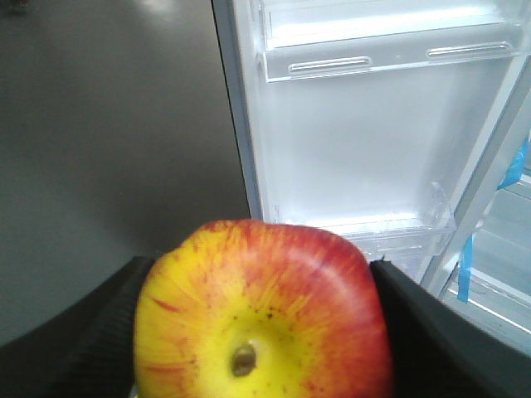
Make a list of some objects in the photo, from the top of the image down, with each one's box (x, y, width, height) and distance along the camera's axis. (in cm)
1. white refrigerator: [212, 0, 319, 355]; 57.9 cm
2. blue tape: [457, 236, 16, 67]; 101.2 cm

